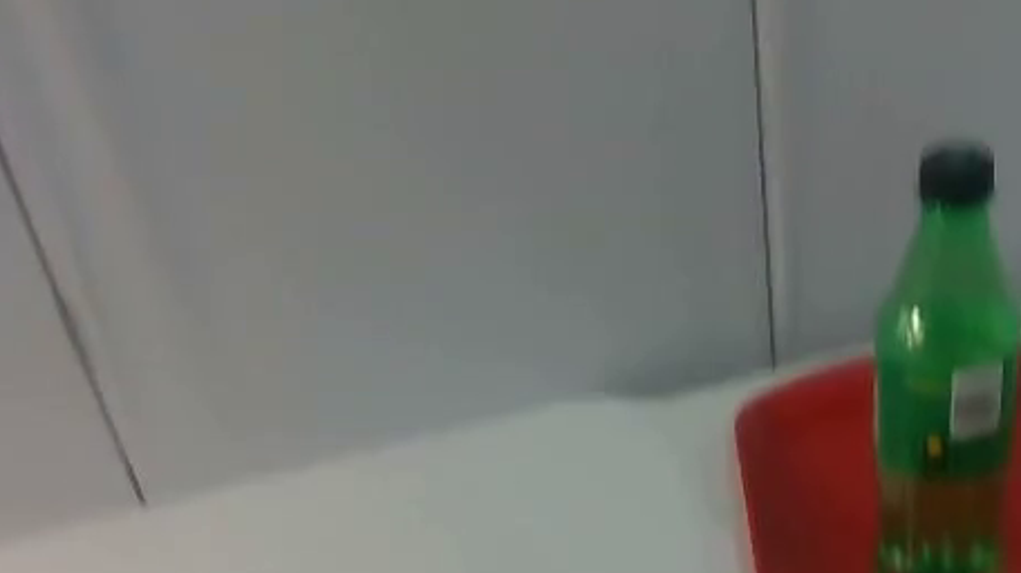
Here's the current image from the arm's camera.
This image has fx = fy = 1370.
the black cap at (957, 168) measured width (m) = 0.029
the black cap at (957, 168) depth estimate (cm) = 54.6
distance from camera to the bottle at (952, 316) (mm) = 562
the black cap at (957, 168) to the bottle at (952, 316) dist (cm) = 5.9
